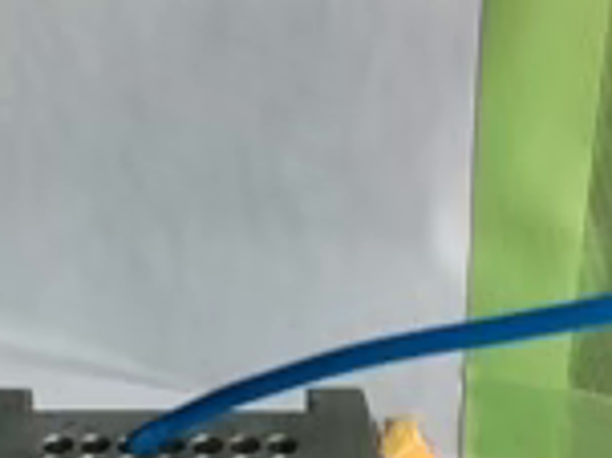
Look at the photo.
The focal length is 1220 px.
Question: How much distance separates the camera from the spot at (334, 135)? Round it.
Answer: approximately 28 centimeters

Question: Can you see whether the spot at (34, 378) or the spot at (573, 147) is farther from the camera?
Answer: the spot at (34, 378)

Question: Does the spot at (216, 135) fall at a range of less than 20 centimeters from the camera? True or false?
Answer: false

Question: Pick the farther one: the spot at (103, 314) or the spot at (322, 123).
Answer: the spot at (103, 314)

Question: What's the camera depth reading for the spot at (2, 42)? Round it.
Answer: approximately 32 centimeters

